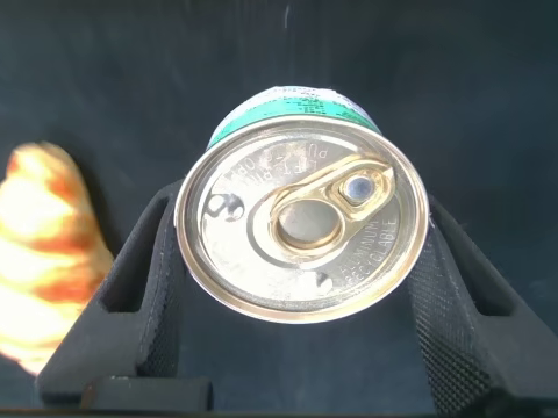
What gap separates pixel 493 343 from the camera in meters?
0.081

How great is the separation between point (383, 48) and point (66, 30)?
0.491 ft

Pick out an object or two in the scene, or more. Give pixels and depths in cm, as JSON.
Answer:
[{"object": "green-and-white drink can", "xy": [302, 228], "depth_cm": 11.0}, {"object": "croissant", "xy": [33, 267], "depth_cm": 18.4}]

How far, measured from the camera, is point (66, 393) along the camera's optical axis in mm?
69

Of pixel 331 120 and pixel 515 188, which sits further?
pixel 515 188

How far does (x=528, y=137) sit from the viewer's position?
0.610 ft

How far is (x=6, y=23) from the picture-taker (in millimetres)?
175

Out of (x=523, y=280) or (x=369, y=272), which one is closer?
(x=369, y=272)

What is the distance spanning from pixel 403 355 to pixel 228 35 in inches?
8.27

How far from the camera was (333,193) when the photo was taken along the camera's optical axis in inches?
4.12

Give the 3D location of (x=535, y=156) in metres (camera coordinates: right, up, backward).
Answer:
(0.125, 0.026, -0.188)

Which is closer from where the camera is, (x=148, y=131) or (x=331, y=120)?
(x=331, y=120)

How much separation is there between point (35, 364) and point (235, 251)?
175 mm

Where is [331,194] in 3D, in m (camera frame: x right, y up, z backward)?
(0.014, 0.004, -0.105)

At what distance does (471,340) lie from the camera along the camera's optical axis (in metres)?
0.083

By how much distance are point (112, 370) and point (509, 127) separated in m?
0.197

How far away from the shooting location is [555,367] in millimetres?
76

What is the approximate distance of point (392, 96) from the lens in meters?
0.185
